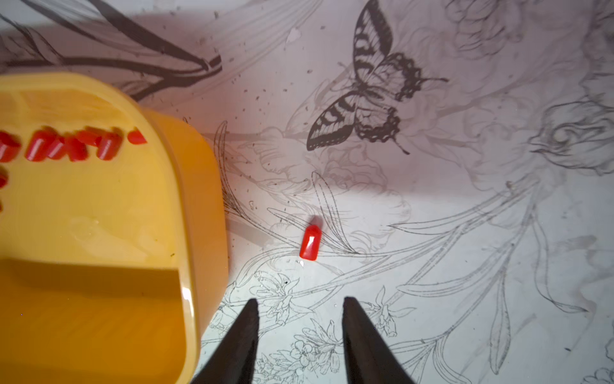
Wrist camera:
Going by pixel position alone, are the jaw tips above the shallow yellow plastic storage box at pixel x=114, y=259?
no

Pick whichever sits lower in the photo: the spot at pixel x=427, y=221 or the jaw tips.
the jaw tips

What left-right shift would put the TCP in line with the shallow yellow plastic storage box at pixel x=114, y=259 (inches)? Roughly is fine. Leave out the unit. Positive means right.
-6

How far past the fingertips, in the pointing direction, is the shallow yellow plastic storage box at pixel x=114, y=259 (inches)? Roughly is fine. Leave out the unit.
3

